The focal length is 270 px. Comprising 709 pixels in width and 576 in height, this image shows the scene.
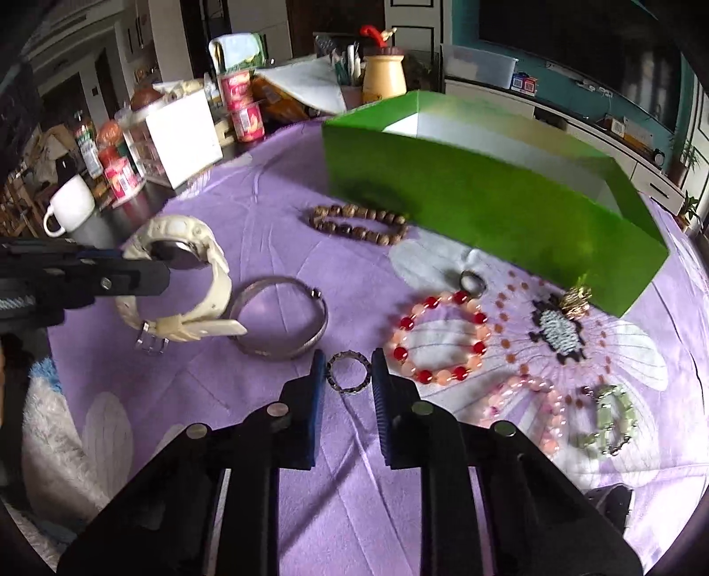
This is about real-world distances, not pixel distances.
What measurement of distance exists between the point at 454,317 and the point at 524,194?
0.09 meters

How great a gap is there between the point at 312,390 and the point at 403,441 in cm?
3.7

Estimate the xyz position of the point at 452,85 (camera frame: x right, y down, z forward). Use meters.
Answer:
(0.637, -1.274, 1.277)

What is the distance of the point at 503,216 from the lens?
154 mm

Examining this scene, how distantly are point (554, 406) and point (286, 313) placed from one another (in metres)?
0.17

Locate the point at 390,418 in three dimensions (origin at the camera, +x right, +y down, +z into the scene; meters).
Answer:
(0.012, 0.039, 0.075)

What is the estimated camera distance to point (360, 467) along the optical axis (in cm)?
10.4

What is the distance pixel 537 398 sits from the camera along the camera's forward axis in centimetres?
11.4

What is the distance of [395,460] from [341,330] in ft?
0.30

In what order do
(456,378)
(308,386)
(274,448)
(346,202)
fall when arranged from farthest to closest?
(346,202)
(456,378)
(308,386)
(274,448)

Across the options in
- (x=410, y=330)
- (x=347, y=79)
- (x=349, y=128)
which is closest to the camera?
(x=410, y=330)

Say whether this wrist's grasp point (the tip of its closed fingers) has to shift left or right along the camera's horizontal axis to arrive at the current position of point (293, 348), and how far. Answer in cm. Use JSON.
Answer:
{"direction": "left", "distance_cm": 3.3}

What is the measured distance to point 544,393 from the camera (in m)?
0.12

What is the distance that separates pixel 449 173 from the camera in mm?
157

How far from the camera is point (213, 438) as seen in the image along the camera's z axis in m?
0.06

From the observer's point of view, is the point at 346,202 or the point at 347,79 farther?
the point at 347,79

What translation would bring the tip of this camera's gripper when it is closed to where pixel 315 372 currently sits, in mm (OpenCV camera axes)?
(-15, -4, -28)

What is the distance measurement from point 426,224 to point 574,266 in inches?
4.62

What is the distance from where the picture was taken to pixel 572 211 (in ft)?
0.39

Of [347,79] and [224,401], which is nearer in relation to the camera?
[224,401]

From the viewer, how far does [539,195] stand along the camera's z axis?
12.8 centimetres

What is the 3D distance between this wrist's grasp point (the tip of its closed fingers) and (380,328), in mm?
30

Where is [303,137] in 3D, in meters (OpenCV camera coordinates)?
(-0.070, -0.220, 0.352)

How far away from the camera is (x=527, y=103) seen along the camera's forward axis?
3.663 feet

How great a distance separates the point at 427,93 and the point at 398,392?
355mm

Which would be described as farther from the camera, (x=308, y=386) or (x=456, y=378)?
(x=456, y=378)

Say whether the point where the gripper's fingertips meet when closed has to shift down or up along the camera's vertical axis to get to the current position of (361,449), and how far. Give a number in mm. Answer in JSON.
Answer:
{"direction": "down", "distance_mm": 38}
